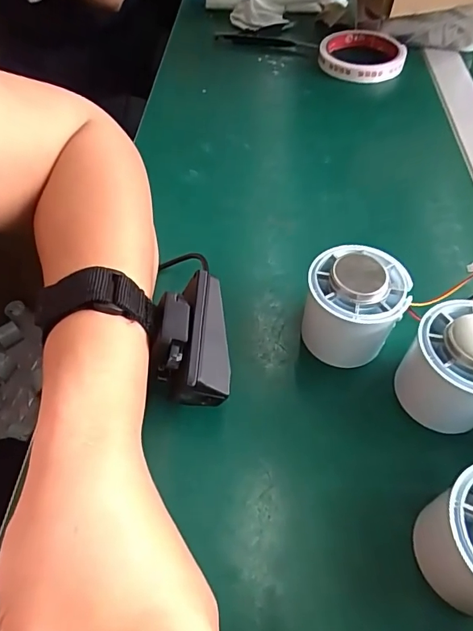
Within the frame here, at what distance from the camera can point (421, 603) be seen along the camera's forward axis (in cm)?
20.4

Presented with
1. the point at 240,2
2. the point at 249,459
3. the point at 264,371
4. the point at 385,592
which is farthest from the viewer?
the point at 240,2

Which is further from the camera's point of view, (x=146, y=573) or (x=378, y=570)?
(x=378, y=570)

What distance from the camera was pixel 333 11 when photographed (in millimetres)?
551

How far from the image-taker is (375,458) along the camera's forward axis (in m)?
0.24

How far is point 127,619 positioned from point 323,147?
377 mm

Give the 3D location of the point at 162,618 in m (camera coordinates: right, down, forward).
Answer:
(-0.024, 0.098, 0.144)

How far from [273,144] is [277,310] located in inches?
7.54

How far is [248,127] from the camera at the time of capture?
426mm

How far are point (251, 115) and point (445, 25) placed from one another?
0.25 metres

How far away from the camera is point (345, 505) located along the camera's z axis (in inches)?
9.16

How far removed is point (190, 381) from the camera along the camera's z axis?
0.22 meters

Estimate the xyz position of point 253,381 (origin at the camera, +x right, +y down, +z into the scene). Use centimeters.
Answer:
(1.0, 3.9, 26.7)

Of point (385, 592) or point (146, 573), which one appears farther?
point (385, 592)

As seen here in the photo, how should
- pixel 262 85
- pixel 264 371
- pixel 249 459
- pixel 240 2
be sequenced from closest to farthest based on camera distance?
pixel 249 459
pixel 264 371
pixel 262 85
pixel 240 2

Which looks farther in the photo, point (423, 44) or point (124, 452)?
point (423, 44)

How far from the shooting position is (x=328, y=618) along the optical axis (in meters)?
0.20

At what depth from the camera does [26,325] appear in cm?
111.2

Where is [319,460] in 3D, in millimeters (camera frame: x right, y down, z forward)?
(45, 79, 247)

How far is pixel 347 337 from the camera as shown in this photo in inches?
9.75

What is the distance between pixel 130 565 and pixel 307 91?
0.47m

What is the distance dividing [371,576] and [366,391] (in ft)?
0.31
